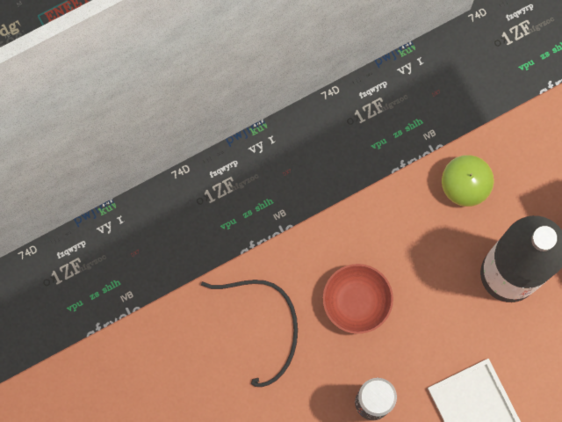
What's the length of the vector from the can at [376, 399] to the bowl at [357, 298]?
Answer: approx. 0.7 ft
What's the length of the vector from point [471, 188] to the bottle at [522, 258]?
Answer: approx. 0.8 ft
What's the length of the vector from point [368, 315] to point [295, 324]?
Answer: approx. 0.4 ft
What's the length of the vector from point [517, 372] to point [470, 402]?
Answer: approx. 0.3 ft
